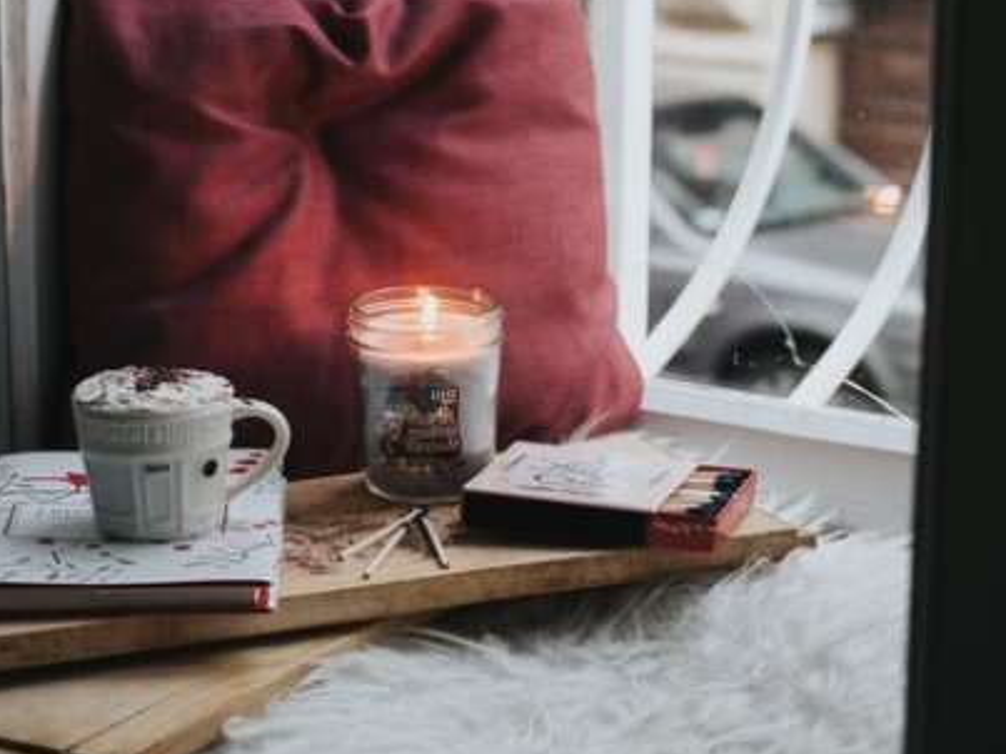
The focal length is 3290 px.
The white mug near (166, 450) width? roughly 12 centimeters
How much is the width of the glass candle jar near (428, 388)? roughly 9 centimeters
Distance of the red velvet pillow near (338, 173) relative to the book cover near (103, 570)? roughly 45 centimeters
